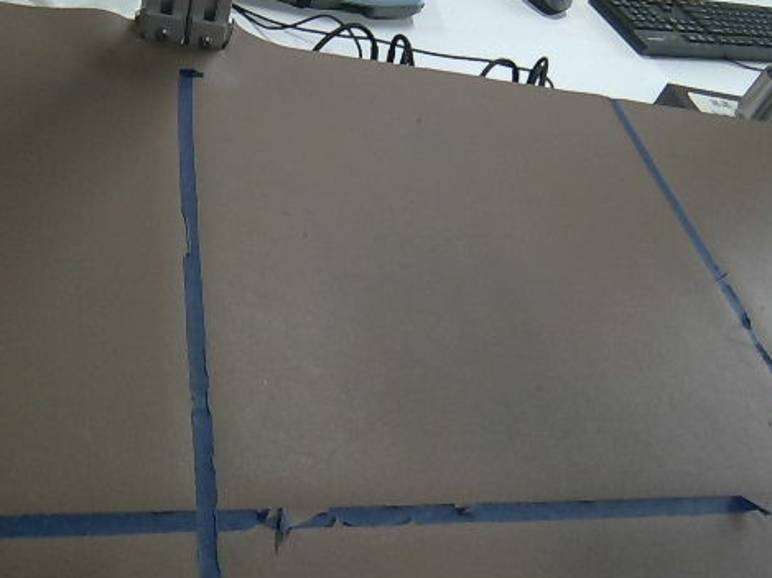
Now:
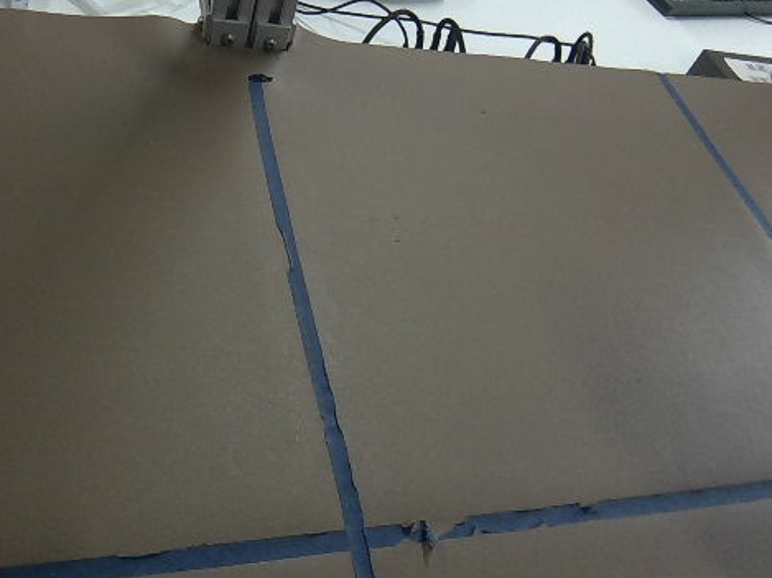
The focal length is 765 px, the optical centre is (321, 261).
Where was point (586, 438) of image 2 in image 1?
[473, 441]
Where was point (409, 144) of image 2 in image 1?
[335, 146]
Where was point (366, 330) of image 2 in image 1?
[256, 318]
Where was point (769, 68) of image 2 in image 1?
[734, 104]
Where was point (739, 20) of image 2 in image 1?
[717, 63]
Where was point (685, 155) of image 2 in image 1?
[625, 177]
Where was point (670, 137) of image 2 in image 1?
[612, 159]
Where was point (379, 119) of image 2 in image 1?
[308, 121]
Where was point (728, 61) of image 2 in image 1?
[692, 96]
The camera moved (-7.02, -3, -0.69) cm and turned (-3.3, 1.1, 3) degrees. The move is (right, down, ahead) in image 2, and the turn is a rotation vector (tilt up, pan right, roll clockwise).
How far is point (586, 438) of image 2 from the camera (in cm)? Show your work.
Match in image 1: (473, 441)
Lens distortion: small
With the camera's turn undone = (473, 441) rotated by (3.3, -1.1, -3) degrees = (464, 387)
Disparity in x = 464 - 586 = -122 px
Pixels from centre = 464 - 321 = 143 px
Depth = (focal length * move right - pixels from centre * move ahead) / disparity = (765 * (-7.02) - 143 * (-0.69)) / (-122) = (-5370.3 - (-98.67)) / (-122) = -5271.63 / (-122) = 43.2 cm
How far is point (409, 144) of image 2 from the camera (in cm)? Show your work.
Match in image 1: (335, 146)
Lens distortion: small
With the camera's turn undone = (335, 146) rotated by (3.3, -1.1, -3) degrees = (313, 100)
Disparity in x = 313 - 409 = -96 px
Pixels from centre = 313 - 321 = -8 px
Depth = (focal length * move right - pixels from centre * move ahead) / disparity = (765 * (-7.02) - (-8) * (-0.69)) / (-96) = (-5370.3 - 5.52) / (-96) = -5375.82 / (-96) = 56.0 cm
